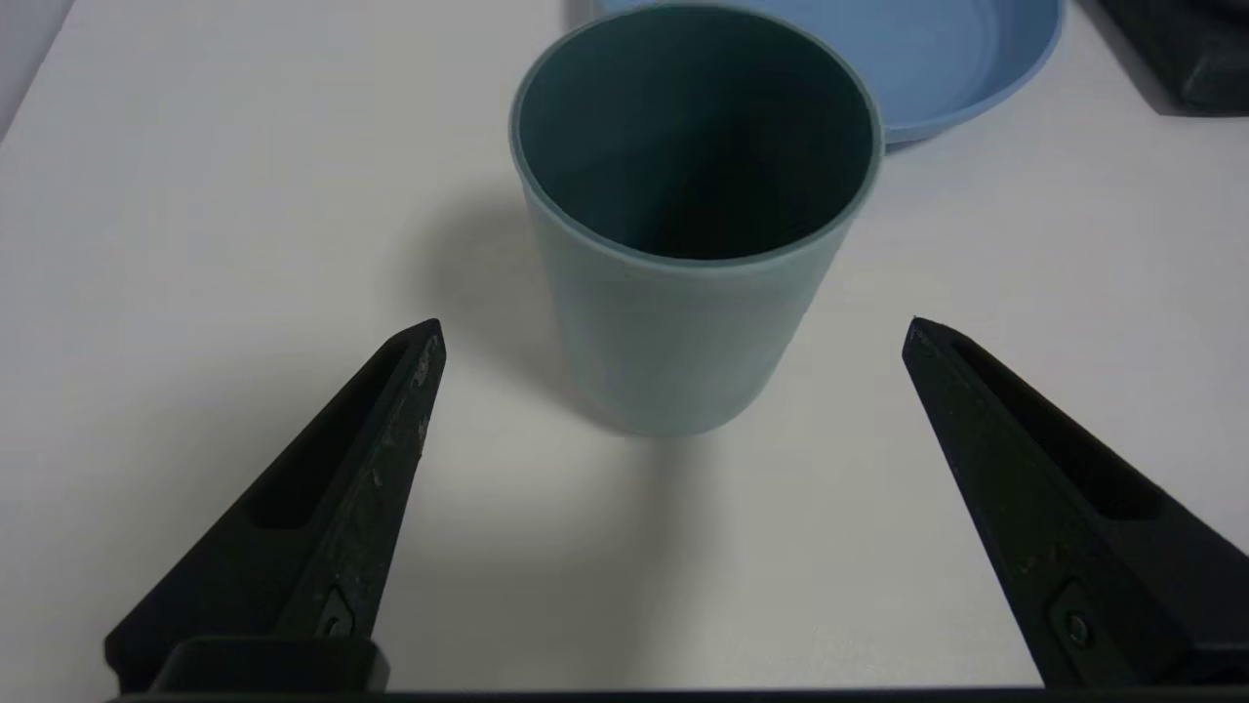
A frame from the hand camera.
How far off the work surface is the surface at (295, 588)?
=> Relative to the work surface, the height of the surface at (295, 588) is 12.2 centimetres.
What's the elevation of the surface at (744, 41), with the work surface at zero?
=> The surface at (744, 41) is 10.0 centimetres above the work surface.
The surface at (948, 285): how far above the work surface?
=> Measured up from the work surface, the surface at (948, 285) is at 0.0 centimetres.
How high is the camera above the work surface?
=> The camera is 19.2 centimetres above the work surface.
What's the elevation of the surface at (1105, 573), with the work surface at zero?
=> Measured up from the work surface, the surface at (1105, 573) is at 11.5 centimetres.
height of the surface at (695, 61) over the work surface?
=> Relative to the work surface, the height of the surface at (695, 61) is 9.2 centimetres.
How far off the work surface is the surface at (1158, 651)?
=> The surface at (1158, 651) is 11.8 centimetres above the work surface.
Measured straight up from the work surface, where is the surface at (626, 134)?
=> Measured up from the work surface, the surface at (626, 134) is at 7.1 centimetres.
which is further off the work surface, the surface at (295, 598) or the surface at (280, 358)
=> The one that's higher is the surface at (295, 598).
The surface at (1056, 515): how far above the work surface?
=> Relative to the work surface, the height of the surface at (1056, 515) is 11.0 centimetres.
